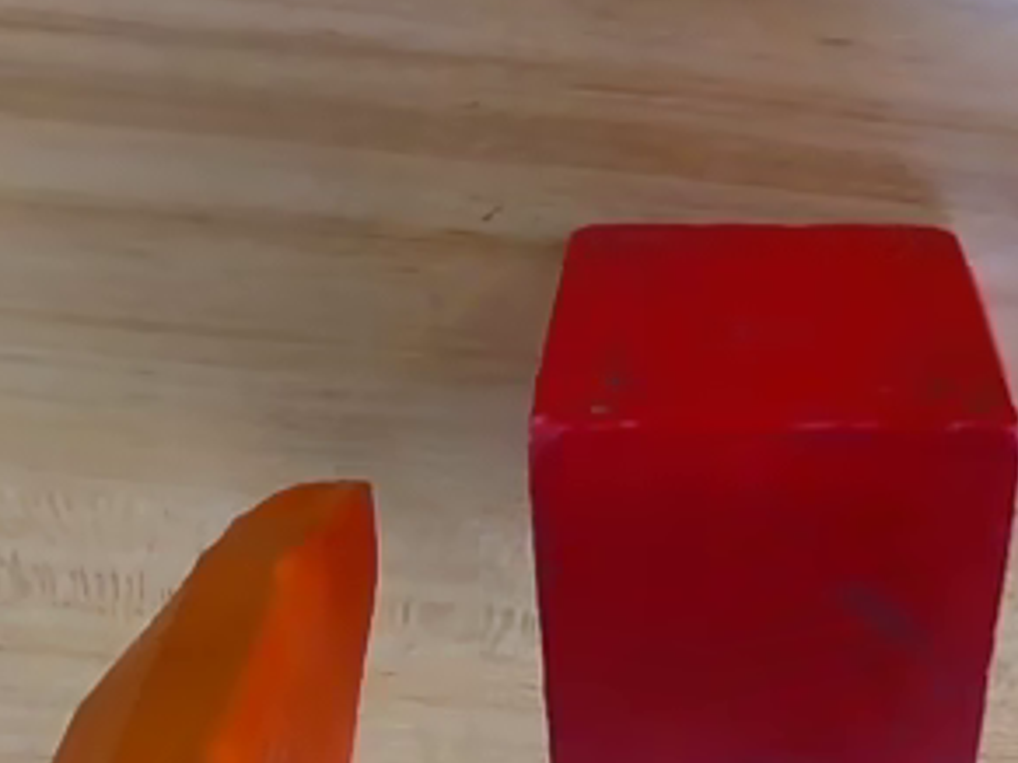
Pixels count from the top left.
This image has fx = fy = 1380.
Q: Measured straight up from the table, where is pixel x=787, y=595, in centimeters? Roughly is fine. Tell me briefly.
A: Its height is 5 centimeters.
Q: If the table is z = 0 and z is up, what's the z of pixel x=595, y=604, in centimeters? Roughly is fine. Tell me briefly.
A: Its height is 5 centimeters.
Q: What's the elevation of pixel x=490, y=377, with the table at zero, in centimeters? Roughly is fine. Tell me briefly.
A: Its height is 0 centimeters.
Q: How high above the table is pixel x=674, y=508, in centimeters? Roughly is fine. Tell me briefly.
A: Its height is 4 centimeters.
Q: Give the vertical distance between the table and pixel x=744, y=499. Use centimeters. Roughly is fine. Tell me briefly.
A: Its height is 4 centimeters.
